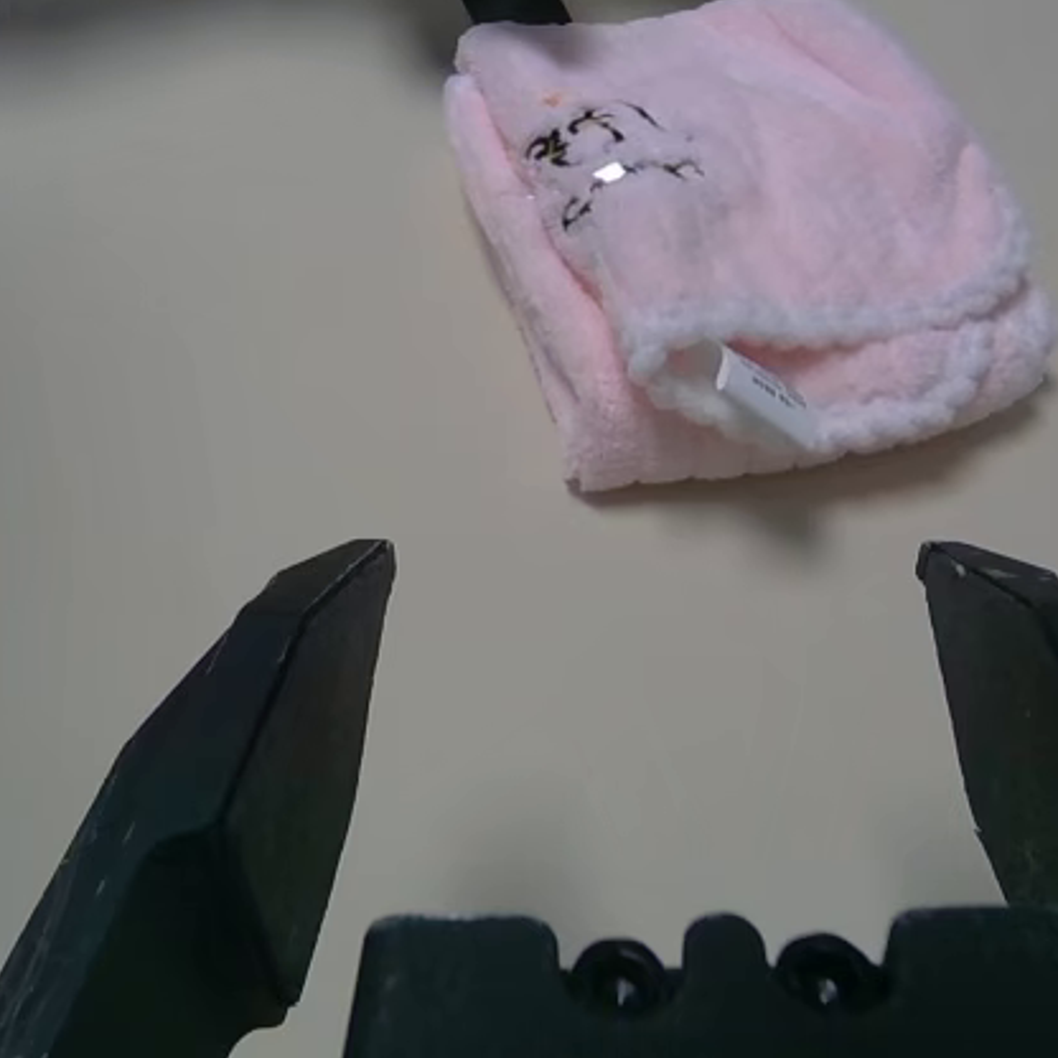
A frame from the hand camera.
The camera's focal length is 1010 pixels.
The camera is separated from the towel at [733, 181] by twenty-four centimetres.
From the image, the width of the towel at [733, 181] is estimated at thirteen centimetres.
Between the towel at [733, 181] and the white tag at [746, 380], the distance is seven centimetres.
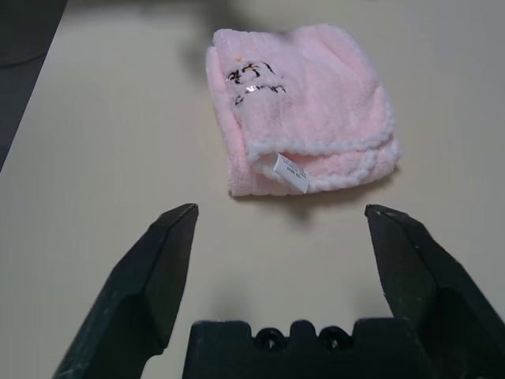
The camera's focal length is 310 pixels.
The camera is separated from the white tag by eighteen centimetres.
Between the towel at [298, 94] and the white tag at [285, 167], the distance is seven centimetres.
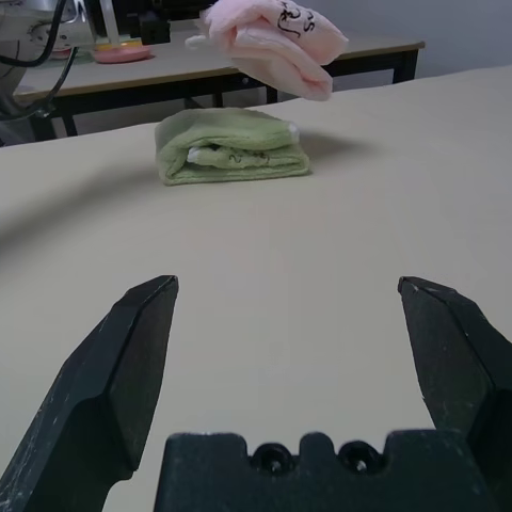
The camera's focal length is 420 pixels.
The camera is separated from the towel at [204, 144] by forty-six centimetres.
